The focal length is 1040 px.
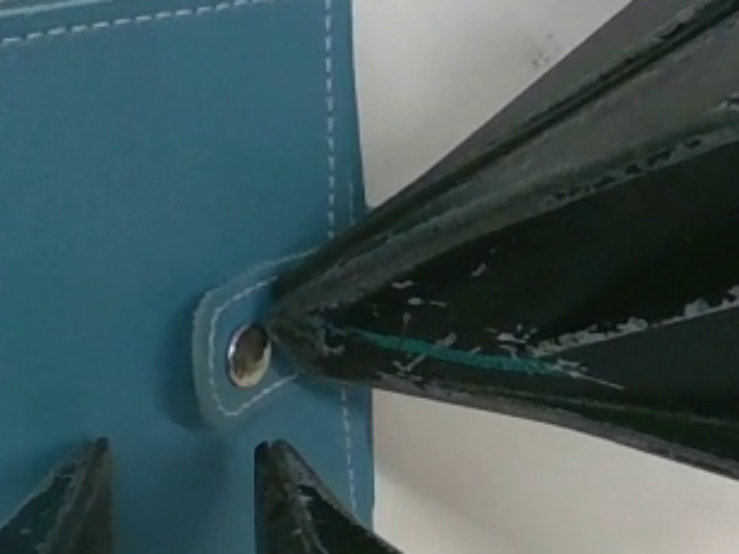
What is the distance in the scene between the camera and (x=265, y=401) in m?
0.164

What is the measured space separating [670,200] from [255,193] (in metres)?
0.060

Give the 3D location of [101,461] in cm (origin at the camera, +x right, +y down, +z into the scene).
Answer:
(-3.4, 2.3, 12.6)

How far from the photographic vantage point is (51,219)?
0.138 metres

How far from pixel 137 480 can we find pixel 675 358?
0.253ft

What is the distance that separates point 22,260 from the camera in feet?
0.449

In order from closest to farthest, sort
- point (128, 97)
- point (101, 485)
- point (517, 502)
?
point (101, 485)
point (128, 97)
point (517, 502)

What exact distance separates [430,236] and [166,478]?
0.057 metres

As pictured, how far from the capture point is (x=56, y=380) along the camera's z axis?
0.469 ft

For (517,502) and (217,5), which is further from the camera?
(517,502)

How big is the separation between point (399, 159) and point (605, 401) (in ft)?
0.213

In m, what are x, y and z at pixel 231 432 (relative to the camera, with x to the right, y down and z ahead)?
(-0.022, 0.024, 0.161)

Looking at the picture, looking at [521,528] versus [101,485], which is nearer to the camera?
[101,485]

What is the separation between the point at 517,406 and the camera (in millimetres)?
148

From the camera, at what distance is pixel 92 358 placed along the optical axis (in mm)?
146

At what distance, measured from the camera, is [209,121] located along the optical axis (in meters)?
0.151

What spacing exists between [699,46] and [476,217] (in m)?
0.030

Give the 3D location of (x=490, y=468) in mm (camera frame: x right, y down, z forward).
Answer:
(25, 41, 227)

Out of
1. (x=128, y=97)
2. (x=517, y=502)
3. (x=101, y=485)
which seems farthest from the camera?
(x=517, y=502)

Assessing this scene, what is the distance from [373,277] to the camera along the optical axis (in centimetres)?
14.2

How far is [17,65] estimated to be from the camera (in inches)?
5.18
